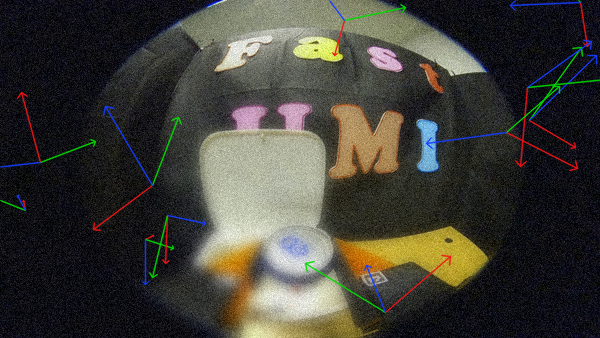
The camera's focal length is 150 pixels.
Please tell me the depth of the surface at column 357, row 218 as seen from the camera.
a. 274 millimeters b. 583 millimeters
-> b. 583 millimeters
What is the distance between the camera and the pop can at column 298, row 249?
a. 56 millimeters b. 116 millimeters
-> b. 116 millimeters
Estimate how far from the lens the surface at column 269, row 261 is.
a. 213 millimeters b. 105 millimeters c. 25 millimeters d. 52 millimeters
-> b. 105 millimeters
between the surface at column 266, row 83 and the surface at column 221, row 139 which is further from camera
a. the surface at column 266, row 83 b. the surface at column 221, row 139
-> a. the surface at column 266, row 83
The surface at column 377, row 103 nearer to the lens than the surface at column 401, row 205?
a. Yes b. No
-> a. Yes
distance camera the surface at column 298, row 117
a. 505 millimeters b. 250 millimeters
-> a. 505 millimeters
